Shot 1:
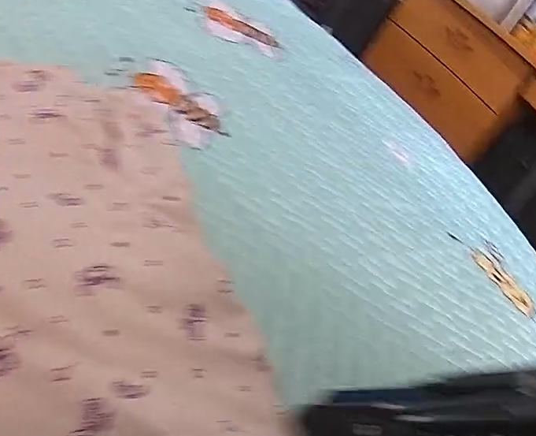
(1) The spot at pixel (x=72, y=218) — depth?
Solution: 0.264 m.
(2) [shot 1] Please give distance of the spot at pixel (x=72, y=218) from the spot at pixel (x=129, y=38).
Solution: 0.332 m.
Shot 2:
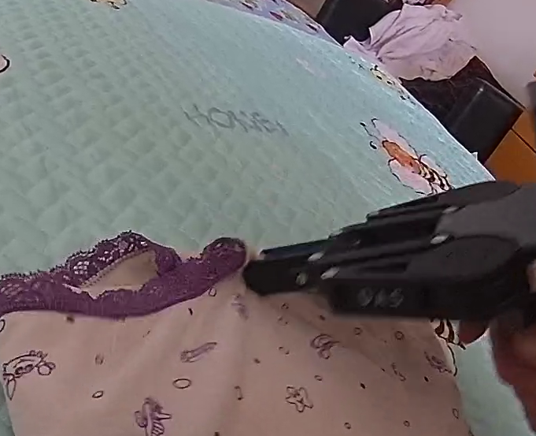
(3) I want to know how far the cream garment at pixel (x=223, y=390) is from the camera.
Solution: 0.210 m.
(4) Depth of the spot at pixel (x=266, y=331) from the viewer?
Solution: 0.257 m.
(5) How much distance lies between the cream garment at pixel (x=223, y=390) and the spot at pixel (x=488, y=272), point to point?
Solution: 0.108 m.
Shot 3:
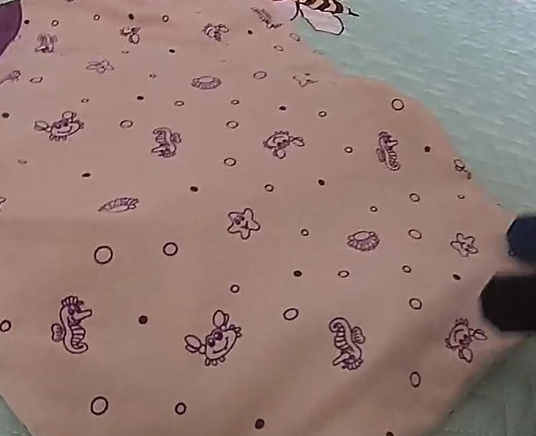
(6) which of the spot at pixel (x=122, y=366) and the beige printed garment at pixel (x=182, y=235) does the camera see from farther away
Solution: The beige printed garment at pixel (x=182, y=235).
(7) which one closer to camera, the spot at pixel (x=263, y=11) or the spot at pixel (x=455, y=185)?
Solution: The spot at pixel (x=455, y=185).
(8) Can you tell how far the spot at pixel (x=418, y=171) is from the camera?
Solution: 0.247 m.
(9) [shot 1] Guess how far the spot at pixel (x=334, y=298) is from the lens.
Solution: 0.379 m.
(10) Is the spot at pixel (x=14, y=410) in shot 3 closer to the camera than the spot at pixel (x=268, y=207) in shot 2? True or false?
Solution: True.
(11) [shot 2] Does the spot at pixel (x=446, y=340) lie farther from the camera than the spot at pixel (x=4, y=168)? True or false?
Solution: True.
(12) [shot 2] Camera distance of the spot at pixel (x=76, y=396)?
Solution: 0.176 m.
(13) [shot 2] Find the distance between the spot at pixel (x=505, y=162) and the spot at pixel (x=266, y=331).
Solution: 1.430 m.
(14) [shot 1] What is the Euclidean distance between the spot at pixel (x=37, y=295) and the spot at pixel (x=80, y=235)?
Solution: 0.045 m.
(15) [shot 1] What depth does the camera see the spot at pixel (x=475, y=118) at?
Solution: 1.412 m.
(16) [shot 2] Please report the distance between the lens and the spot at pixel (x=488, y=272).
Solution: 0.202 m.
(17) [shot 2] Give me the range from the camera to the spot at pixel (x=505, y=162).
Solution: 1.509 m.
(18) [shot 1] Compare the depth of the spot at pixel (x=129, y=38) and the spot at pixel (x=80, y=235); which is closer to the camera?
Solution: The spot at pixel (x=80, y=235).
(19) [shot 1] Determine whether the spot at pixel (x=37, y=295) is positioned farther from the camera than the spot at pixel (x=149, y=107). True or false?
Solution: False.
